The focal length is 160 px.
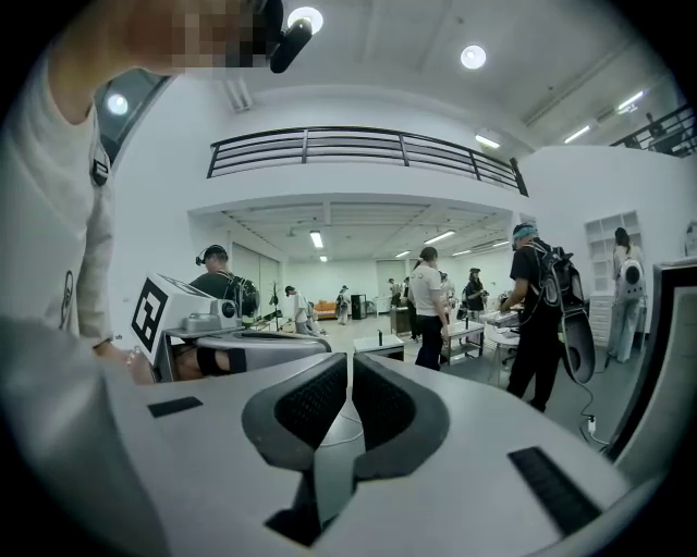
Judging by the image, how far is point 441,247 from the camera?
17.791 ft

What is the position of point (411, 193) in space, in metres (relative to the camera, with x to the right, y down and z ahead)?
(0.806, -1.063, 1.963)

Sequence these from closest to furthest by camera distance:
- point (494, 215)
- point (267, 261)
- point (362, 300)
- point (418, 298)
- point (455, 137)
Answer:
1. point (418, 298)
2. point (455, 137)
3. point (494, 215)
4. point (267, 261)
5. point (362, 300)

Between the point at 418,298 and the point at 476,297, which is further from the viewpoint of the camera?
the point at 476,297

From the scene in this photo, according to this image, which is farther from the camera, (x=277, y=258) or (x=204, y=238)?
(x=277, y=258)

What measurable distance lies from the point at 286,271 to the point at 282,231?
2.11 meters

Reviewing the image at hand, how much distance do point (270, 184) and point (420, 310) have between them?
230.5cm

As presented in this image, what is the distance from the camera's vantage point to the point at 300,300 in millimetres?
3486

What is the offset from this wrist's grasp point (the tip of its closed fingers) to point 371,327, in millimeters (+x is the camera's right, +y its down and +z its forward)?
(723, 1689, 5014)

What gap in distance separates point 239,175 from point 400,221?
10.346ft

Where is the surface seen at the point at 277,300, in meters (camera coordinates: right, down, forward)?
(-2.160, 0.802, 4.644)

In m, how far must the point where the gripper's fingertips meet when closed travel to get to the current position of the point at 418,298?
1.71

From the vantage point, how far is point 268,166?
2009mm

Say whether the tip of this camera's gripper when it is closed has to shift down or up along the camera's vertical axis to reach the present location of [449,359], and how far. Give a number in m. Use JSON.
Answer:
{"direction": "down", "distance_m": 1.143}

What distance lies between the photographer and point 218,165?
1909 millimetres

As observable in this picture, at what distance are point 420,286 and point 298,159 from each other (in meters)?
2.36

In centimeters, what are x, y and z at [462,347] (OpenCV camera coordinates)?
(175.3, 114.9, 214.9)

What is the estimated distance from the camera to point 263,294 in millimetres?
4744

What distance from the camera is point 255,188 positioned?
1.77m

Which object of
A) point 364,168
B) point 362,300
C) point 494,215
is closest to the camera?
point 364,168

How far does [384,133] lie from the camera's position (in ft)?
7.09

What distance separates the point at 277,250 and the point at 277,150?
12.142 ft

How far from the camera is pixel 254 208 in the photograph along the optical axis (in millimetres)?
2462

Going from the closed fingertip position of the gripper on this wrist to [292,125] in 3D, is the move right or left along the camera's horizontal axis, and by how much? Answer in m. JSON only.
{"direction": "left", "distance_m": 0.936}

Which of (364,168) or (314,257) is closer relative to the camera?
(364,168)

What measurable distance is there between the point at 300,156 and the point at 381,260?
14.516 feet

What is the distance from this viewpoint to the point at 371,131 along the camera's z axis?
2.13 meters
